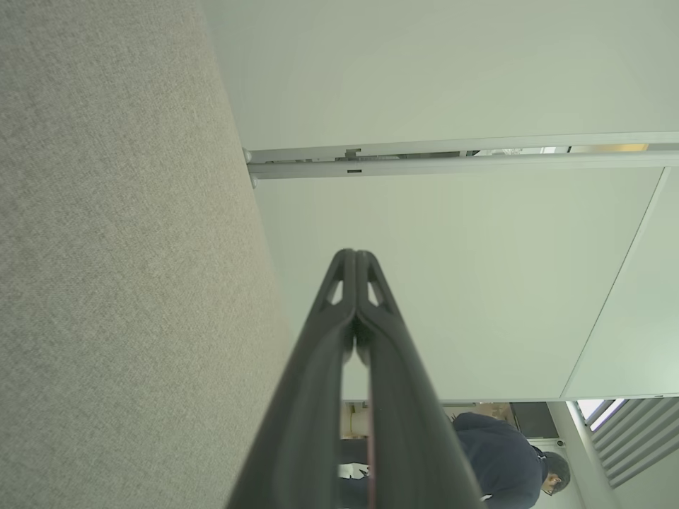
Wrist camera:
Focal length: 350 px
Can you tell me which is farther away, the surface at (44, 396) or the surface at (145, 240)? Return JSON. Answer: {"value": "surface at (145, 240)"}
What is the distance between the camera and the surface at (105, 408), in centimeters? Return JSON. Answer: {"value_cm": 19.4}
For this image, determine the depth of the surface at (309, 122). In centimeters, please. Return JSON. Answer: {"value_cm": 74.7}
